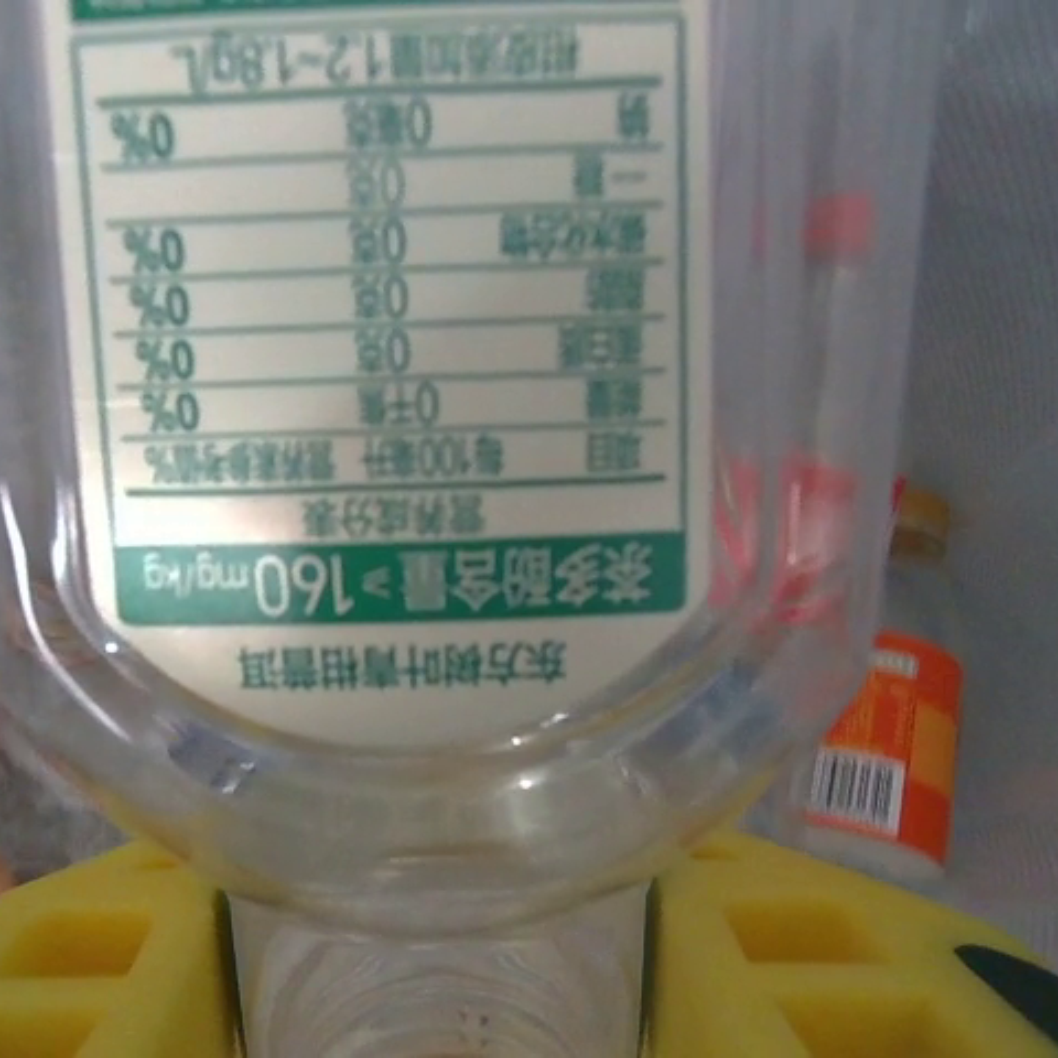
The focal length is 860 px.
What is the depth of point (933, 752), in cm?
30.2
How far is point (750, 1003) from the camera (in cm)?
5.6
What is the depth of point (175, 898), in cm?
7.1
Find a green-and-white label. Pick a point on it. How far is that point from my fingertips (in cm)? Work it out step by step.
Where the fingertips would meet: pixel (438, 855), depth ≈ 9.3 cm
Green-and-white label: pixel (389, 243), depth ≈ 5.7 cm
Ahead = object depth − fingertip depth = 5.7 − 9.3 = -3.6 cm
Right of the fingertips ≈ -0.4 cm
Down from the fingertips ≈ -5.4 cm
Distance = √(ahead² + right² + down²) = √((-3.6)² + (-0.4)² + (-5.4)²) = 6.5 cm
